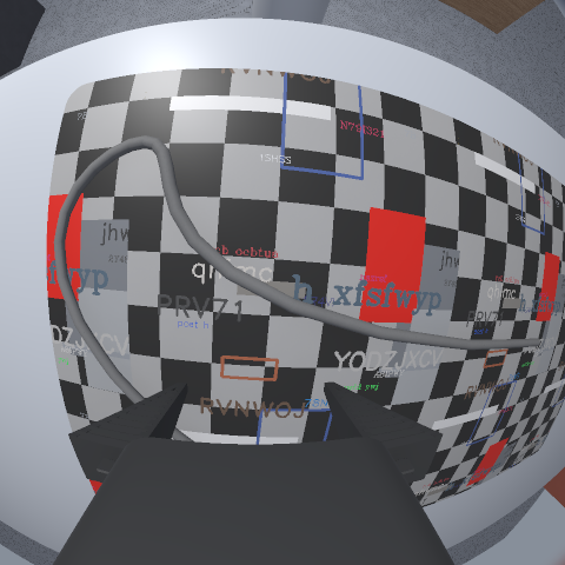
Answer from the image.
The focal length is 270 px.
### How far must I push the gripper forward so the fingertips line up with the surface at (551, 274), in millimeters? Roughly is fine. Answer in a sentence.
That'd be 16 millimetres.

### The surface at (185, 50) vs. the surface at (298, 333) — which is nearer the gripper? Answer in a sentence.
Closest is the surface at (298, 333).

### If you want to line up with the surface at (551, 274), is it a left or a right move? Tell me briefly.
right

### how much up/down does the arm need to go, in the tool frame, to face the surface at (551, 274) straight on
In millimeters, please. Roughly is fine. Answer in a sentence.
Go 52 millimetres up.

